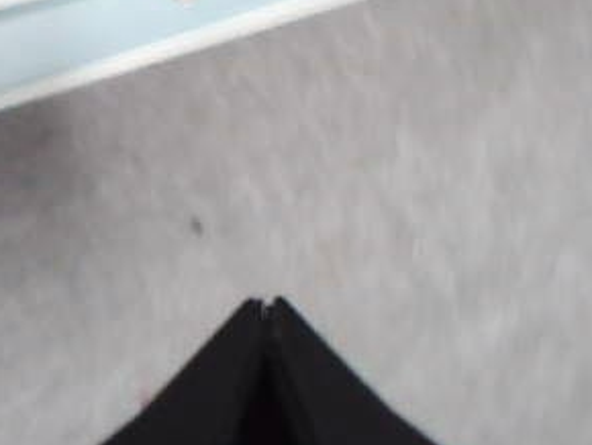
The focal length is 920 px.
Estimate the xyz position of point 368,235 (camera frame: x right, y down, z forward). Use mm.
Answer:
(23, 4, 292)

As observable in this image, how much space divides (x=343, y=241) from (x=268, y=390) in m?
0.177

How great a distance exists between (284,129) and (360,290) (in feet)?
0.180

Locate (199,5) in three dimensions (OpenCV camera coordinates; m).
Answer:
(-0.025, -0.055, 0.232)

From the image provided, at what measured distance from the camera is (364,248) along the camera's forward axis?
11.46 inches

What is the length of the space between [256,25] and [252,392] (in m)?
0.149

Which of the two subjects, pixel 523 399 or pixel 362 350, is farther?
pixel 523 399

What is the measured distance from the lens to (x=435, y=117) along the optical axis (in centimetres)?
30.8

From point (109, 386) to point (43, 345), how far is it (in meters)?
0.021

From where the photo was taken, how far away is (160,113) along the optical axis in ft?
0.885

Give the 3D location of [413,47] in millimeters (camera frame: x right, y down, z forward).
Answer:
(39, -59, 308)

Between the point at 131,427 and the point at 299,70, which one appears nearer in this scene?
the point at 131,427

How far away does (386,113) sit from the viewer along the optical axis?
301 mm

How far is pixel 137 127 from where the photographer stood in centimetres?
26.6

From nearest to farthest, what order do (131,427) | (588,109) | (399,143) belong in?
(131,427)
(399,143)
(588,109)

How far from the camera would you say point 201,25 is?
23.1 centimetres

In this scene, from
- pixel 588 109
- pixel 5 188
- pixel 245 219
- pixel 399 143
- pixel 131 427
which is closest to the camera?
pixel 131 427

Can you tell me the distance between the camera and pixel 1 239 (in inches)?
9.73

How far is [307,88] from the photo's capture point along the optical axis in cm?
29.0

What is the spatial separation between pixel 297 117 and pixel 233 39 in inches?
1.23

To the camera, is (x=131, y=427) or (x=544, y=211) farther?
(x=544, y=211)

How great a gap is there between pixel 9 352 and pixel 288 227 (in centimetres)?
8.8

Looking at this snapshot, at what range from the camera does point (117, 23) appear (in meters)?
0.224
